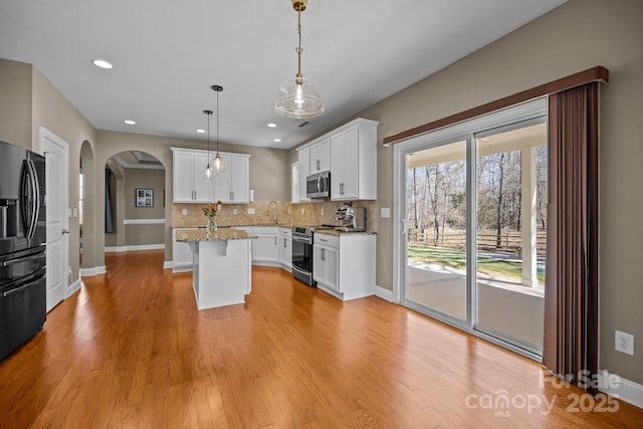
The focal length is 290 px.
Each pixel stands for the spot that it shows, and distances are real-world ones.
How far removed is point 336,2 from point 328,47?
586mm

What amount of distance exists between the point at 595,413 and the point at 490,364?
61 centimetres

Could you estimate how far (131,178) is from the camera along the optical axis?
858 centimetres

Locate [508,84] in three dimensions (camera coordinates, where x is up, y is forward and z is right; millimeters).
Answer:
(1091, 2469, 1578)

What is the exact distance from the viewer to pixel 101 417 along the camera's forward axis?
1653mm

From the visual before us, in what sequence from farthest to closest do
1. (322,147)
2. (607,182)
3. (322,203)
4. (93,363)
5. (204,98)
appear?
(322,203) > (322,147) > (204,98) > (93,363) > (607,182)

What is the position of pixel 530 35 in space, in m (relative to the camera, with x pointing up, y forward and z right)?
(1.40, 2.30, 1.65)

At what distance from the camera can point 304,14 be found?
2.24 metres

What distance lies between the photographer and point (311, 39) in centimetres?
256

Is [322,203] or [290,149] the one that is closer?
[322,203]

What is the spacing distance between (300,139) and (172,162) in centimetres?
266

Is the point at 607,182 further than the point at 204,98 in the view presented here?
No

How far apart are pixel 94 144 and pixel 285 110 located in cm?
493

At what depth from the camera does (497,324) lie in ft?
9.00

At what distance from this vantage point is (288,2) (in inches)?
82.6

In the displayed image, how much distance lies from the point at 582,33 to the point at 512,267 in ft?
6.01

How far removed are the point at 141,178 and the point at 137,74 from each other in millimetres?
6412

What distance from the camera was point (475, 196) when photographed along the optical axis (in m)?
2.86

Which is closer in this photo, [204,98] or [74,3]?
[74,3]

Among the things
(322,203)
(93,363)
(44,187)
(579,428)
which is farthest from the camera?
(322,203)

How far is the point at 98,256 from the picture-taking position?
17.5 feet

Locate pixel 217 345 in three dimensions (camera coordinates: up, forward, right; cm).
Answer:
(-114, 256, -91)

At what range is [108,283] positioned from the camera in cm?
469
